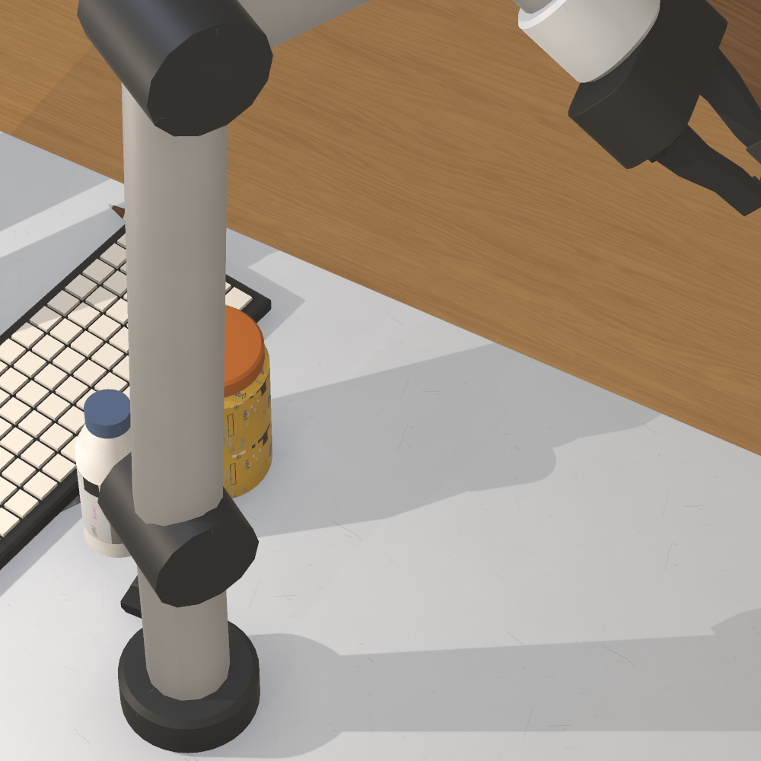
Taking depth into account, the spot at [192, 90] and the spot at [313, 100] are 2.0 m apart.
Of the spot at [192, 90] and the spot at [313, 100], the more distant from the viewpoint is the spot at [313, 100].
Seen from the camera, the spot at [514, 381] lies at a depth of 1.9 m.
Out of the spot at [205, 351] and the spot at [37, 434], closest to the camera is the spot at [205, 351].
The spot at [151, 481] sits 1.5 m from the camera.
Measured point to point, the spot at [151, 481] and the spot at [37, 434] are 0.3 m apart.
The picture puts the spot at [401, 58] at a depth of 3.4 m.
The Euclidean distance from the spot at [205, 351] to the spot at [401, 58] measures 2.0 m.
